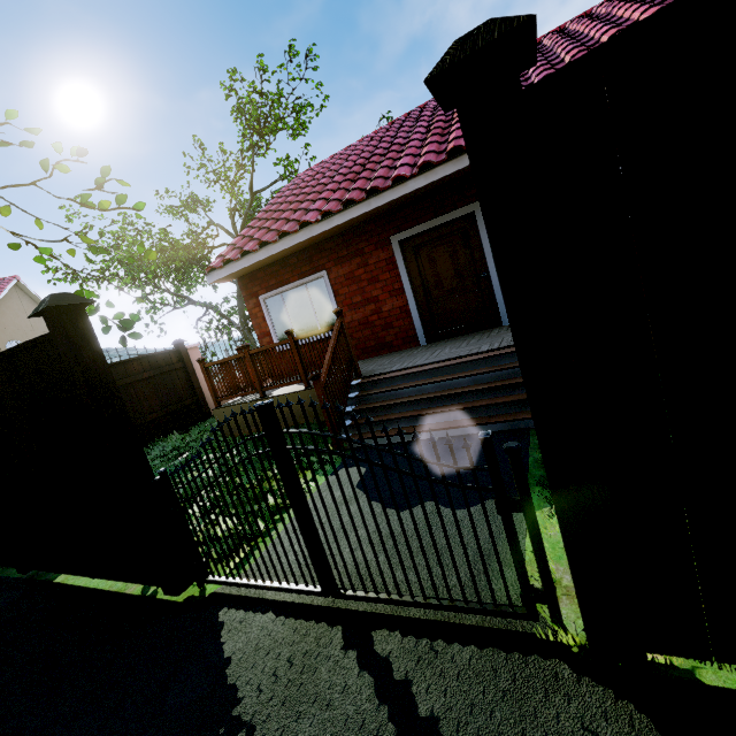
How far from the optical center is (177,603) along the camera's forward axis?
10.3 feet

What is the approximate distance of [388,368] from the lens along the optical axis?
6.05 meters

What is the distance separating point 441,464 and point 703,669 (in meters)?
1.37

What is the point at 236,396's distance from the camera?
7422 mm

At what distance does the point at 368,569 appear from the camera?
2348mm

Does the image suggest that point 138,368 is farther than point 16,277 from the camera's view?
No

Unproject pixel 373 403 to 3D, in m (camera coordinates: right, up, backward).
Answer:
(0.08, -0.53, -5.55)

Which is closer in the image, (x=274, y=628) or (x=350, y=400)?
(x=274, y=628)

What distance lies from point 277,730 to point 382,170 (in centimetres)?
759

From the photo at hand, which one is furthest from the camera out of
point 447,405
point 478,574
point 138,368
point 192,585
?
point 138,368

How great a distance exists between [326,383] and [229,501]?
1982mm

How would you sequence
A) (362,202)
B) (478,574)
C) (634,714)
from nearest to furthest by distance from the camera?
(634,714) → (478,574) → (362,202)

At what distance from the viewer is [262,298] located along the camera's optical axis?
888cm

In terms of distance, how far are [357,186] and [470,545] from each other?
6460 mm

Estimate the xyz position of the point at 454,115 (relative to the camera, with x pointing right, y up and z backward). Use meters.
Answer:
(1.72, 5.01, -7.30)

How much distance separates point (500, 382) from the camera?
462 cm

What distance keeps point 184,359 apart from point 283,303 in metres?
3.66

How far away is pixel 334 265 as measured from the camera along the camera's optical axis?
7902 mm

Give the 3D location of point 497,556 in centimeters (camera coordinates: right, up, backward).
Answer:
(68, -99, -194)

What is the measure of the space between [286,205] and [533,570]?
9502mm

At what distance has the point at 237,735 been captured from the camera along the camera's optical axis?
190 cm

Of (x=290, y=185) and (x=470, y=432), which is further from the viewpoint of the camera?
(x=290, y=185)

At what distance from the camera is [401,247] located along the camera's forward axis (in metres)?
7.23
